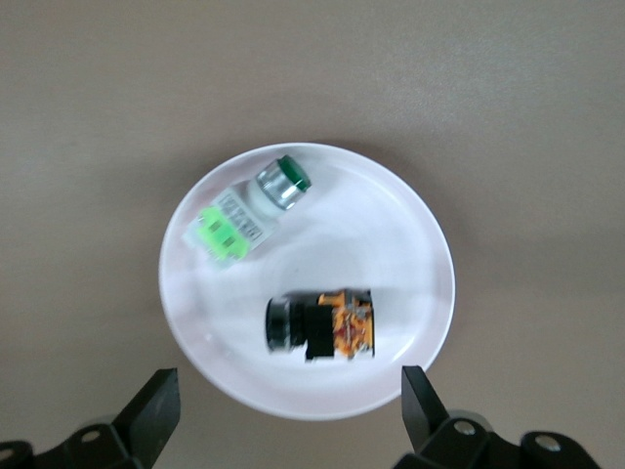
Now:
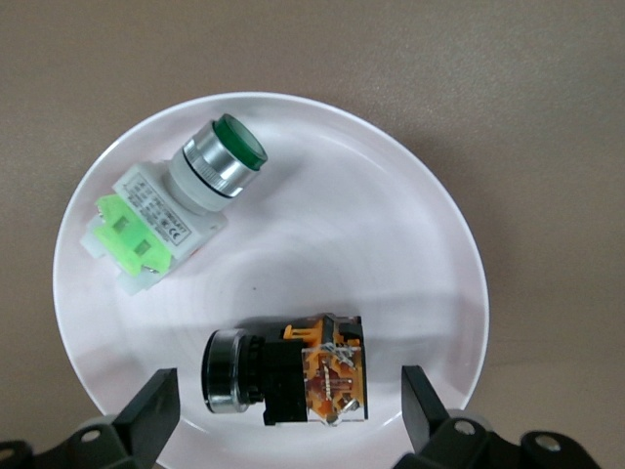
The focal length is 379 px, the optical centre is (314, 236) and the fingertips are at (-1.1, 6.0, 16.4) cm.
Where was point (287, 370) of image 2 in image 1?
[323, 322]
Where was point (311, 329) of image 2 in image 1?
[337, 296]
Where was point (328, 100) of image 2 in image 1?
[351, 143]
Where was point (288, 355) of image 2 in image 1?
[322, 315]
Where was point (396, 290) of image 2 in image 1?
[395, 272]
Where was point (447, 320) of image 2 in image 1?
[428, 293]
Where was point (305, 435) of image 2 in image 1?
[332, 367]
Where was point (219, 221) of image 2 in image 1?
[275, 224]
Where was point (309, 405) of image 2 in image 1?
[335, 347]
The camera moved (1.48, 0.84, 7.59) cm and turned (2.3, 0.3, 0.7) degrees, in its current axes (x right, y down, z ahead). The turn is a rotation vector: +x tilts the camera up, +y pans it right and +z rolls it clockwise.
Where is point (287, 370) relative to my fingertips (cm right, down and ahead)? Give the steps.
Match in image 1: (323, 322)
Lens distortion: small
Without the rotation = (323, 322) rotated by (-2.3, -0.3, -0.7) degrees = (322, 338)
Parallax in x = 322 − 287 = 35 px
Pixels from centre = 322 − 314 = 8 px
Depth = (focal length × move right − pixels from centre × move ahead) / parallax = (379 × 1.48 − 8 × 7.59) / 35 = (560.92 − 60.72) / 35 = 500.2 / 35 = 14.3 cm
Right of the camera = (x − centre x) × depth / focal length = (287 − 314) × 14.3 / 379 = -1.0 cm
Down from the camera = (y − centre y) × depth / focal length = (370 − 236) × 14.3 / 379 = 5.1 cm
From the fingertips = (right, down, depth) − fingertips = (-1.0, 5.1, 14.3) − (-1.1, 6.0, 16.4) = (0.1, -0.9, -2.1) cm
Between the fingers? maybe
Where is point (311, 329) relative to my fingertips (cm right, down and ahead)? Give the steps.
Match in image 1: (337, 296)
Lens distortion: small
Without the rotation = (337, 296) rotated by (-2.3, -0.3, -0.7) degrees = (336, 311)
Parallax in x = 336 − 311 = 25 px
Pixels from centre = 336 − 314 = 22 px
Depth = (focal length × move right − pixels from centre × move ahead) / parallax = (379 × 1.48 − 22 × 7.59) / 25 = (560.92 − 166.98) / 25 = 393.94 / 25 = 15.8 cm
Right of the camera = (x − centre x) × depth / focal length = (311 − 314) × 15.8 / 379 = -0.1 cm
Down from the camera = (y − centre y) × depth / focal length = (329 − 236) × 15.8 / 379 = 3.9 cm
From the fingertips = (right, down, depth) − fingertips = (-0.1, 3.9, 15.8) − (-1.1, 6.0, 16.4) = (1.0, -2.1, -0.6) cm
Between the fingers? no
